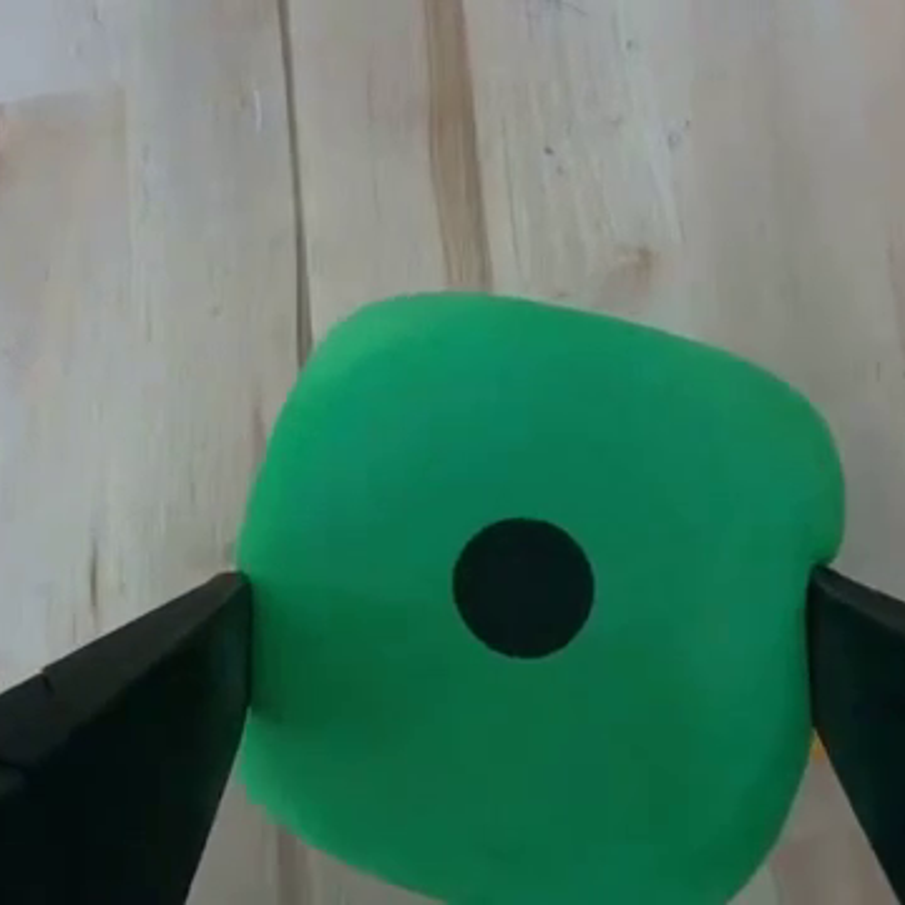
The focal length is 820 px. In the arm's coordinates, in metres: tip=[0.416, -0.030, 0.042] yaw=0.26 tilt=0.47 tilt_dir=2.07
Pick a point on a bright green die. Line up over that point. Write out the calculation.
Bright green die: at (521, 657)
Spot straight below the gripper: (529, 601)
Gap right in the image ≈ -0.001 m
Gap up in the image ≈ -0.006 m
Image right, in the arm's axes = (cos(yaw), sin(yaw)) = (cos(0.26), sin(0.26)) = (0.966, 0.257)
Image up, in the arm's axes = (-sin(yaw), cos(yaw)) = (-0.257, 0.966)
Move = gap right · image right + gap up · image up = -0.001 · (0.966, 0.257) + (-0.006) · (-0.257, 0.966) = (0.001, -0.006) m
New position = tip + move = (0.416, -0.030) + (0.001, -0.006) = (0.417, -0.036) m
Length of the move = √(0.001² + (-0.006)²) = 0.006 m
Already lined up (within 0.02 m)? 0.006 < 0.02, so yes
